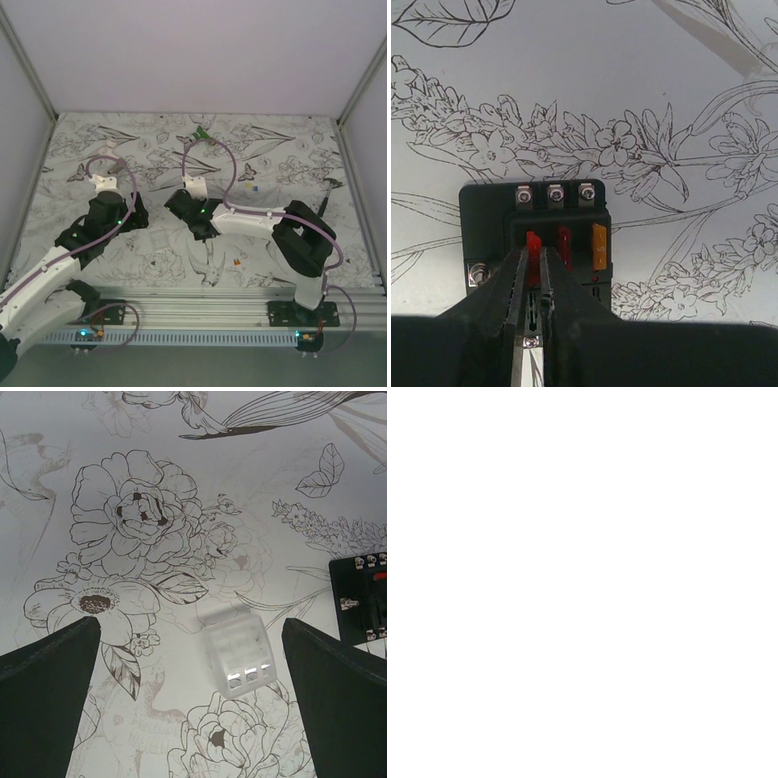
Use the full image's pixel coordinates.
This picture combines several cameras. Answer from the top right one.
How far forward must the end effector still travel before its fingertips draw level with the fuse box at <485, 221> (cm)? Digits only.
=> 2.3
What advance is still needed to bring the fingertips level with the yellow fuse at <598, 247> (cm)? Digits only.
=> 0.9
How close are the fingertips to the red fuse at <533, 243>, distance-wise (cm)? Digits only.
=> 0.7
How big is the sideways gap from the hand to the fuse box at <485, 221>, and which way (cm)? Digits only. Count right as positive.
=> -1.9
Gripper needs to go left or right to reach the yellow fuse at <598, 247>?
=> right
